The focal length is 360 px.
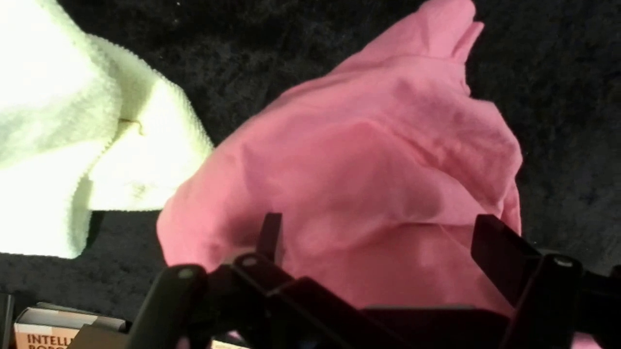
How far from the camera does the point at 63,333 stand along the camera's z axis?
0.683 meters

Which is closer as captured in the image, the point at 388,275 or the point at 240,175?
the point at 240,175

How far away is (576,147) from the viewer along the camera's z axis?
20.8 cm

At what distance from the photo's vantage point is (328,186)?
16.7 cm

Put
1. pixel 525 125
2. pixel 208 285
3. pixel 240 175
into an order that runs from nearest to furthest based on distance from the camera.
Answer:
1. pixel 208 285
2. pixel 240 175
3. pixel 525 125

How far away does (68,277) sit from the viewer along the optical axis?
230mm

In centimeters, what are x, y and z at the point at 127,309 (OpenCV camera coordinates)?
(-12.5, 9.0, 24.0)

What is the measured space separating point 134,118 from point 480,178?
17.5 centimetres

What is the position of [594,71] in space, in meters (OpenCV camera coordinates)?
(0.153, -0.057, 0.193)

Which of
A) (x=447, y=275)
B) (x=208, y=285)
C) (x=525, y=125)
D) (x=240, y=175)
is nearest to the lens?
(x=208, y=285)

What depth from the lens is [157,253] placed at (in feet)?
0.738

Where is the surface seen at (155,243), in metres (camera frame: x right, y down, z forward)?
(-0.097, 0.042, 0.222)

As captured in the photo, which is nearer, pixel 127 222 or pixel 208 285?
pixel 208 285

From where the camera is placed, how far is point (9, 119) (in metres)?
0.131

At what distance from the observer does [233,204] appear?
14.9 cm

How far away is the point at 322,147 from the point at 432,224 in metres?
0.069

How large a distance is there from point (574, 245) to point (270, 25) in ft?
0.769

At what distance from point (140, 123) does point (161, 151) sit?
0.016 m

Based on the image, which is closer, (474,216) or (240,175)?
(240,175)

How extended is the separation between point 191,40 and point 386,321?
0.160 meters

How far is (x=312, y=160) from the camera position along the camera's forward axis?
0.535ft

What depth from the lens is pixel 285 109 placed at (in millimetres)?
149

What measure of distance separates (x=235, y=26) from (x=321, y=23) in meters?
0.043
